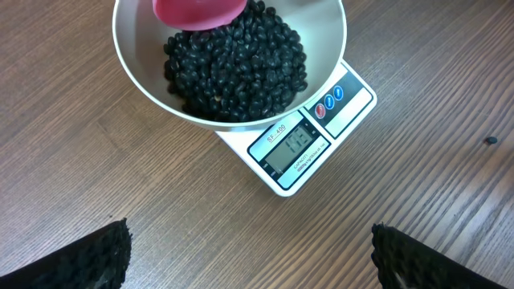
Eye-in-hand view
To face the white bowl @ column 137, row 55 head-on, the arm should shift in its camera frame up.
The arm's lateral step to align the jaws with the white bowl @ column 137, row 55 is 91 mm to the left.
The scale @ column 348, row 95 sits 221 mm from the gripper's fingertips.
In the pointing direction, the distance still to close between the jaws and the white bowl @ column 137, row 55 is 137 mm.
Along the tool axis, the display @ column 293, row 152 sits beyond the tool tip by 156 mm.
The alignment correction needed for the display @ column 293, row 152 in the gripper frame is 35 mm to the right and 47 mm down.
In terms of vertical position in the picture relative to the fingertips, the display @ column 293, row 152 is further up.
